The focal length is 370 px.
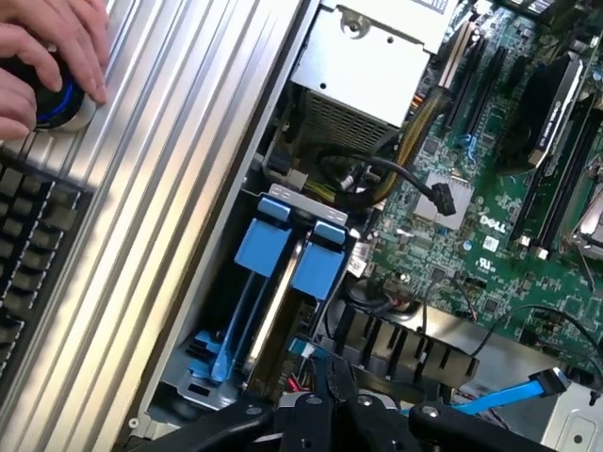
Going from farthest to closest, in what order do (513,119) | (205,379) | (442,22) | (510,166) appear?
(513,119)
(510,166)
(205,379)
(442,22)

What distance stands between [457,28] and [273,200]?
27.2cm

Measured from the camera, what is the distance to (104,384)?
0.35 m

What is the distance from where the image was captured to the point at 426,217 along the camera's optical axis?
33.7 cm

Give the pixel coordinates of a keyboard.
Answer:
(28, 255)

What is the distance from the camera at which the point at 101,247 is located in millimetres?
353

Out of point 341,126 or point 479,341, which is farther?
point 479,341

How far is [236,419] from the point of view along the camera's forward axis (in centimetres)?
8.9

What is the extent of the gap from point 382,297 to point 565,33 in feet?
0.97

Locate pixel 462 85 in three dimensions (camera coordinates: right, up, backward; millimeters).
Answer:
(148, 133, -336)

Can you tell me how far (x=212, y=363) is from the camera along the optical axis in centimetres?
23.0

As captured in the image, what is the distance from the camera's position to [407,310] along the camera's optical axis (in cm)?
36.0

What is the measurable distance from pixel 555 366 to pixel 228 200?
36.9cm

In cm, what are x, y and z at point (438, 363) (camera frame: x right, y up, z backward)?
(9.9, -9.7, -26.6)

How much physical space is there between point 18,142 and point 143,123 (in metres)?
0.12

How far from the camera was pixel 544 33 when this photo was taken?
13.68 inches

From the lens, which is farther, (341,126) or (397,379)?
(397,379)

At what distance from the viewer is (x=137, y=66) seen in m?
0.36
